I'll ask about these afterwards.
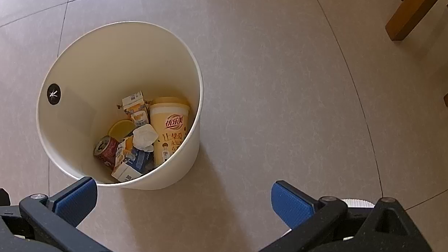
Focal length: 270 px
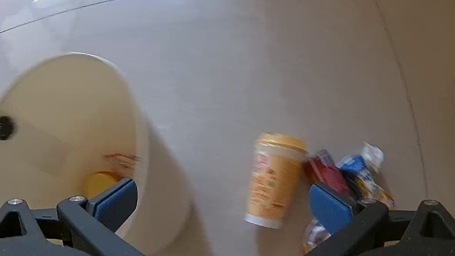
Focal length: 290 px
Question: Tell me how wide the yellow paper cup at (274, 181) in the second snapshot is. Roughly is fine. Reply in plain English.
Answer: The yellow paper cup at (274, 181) in the second snapshot: about 7 cm.

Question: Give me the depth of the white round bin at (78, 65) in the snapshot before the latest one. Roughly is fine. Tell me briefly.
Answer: 41 cm, roughly.

